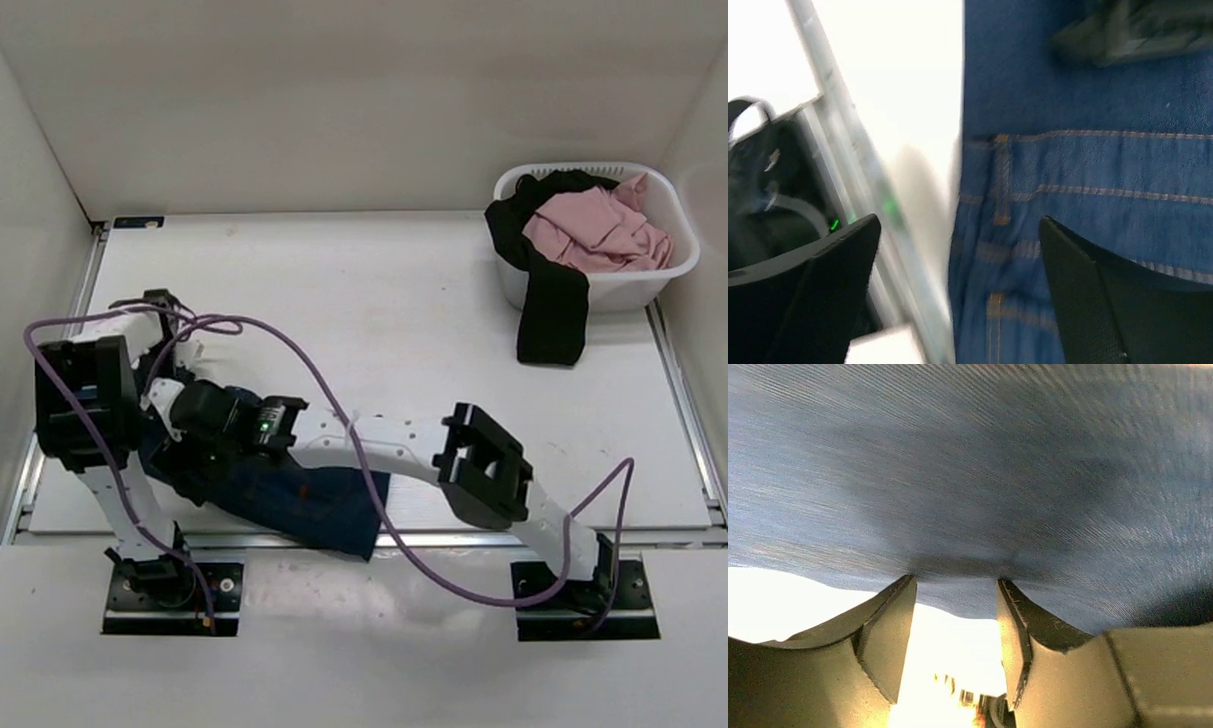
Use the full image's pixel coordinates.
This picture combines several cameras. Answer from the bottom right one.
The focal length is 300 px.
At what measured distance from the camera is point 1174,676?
31mm

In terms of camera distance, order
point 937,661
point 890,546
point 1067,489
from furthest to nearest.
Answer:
point 937,661, point 890,546, point 1067,489

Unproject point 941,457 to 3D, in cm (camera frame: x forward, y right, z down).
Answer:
(8.7, -0.7, -2.7)

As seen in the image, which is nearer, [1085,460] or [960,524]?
[1085,460]

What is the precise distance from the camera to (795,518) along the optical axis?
14.0 cm

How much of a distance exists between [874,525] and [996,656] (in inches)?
9.67

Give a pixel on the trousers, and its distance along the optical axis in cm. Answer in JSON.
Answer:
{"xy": [970, 463], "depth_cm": 8.7}

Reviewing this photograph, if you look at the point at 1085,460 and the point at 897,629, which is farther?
the point at 897,629

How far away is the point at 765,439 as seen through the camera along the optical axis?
97mm

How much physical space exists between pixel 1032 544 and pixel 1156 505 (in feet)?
0.143

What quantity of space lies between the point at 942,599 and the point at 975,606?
2.2 cm

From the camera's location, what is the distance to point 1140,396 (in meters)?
0.060

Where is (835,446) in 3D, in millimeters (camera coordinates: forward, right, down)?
(93, -41, -32)

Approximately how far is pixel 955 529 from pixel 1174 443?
7.5 cm

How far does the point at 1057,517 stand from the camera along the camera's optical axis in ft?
0.325

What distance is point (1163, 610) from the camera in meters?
0.138

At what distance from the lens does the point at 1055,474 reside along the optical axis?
0.273 feet

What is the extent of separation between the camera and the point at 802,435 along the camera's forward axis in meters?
0.092
